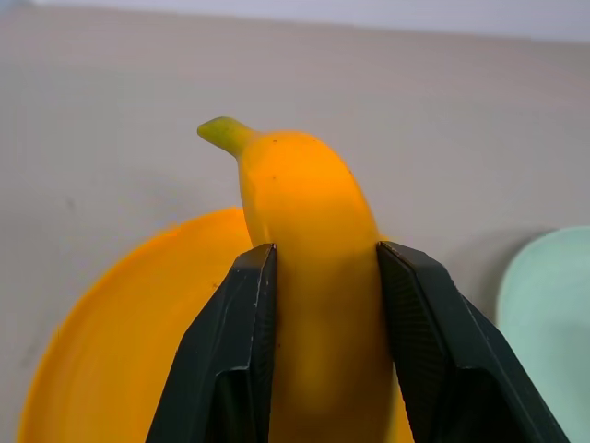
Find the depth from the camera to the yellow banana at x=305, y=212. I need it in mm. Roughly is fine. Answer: About 102 mm
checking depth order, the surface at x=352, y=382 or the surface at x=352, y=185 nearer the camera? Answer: The surface at x=352, y=382
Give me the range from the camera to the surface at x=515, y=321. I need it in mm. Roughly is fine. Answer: About 199 mm
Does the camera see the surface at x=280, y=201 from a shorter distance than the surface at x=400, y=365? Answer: No
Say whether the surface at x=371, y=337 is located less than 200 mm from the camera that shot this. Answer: Yes
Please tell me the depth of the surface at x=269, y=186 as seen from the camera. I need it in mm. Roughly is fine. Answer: About 109 mm
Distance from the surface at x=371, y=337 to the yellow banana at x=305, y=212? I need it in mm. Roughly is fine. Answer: About 37 mm
